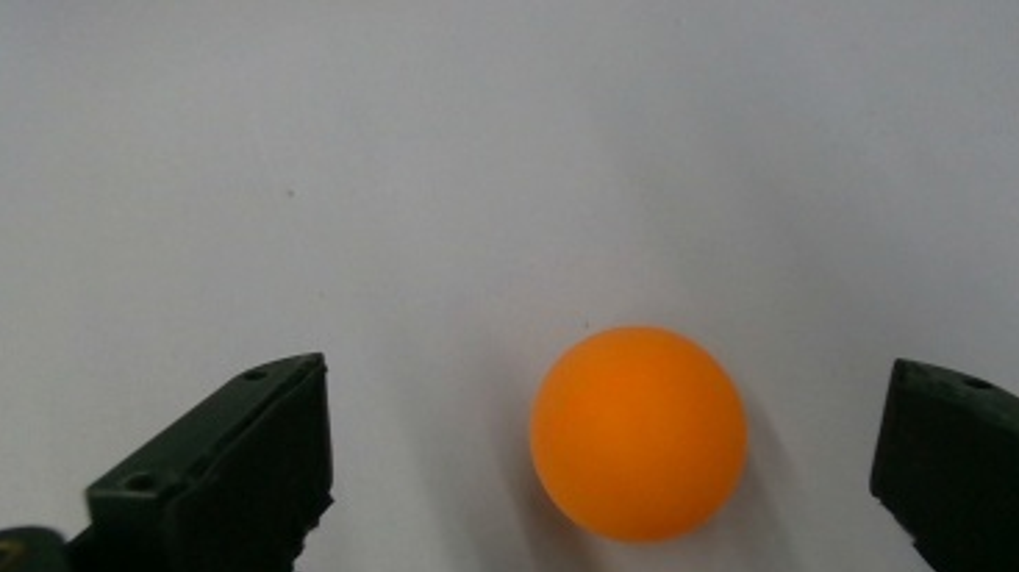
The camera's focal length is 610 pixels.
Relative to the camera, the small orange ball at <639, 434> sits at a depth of four inches.
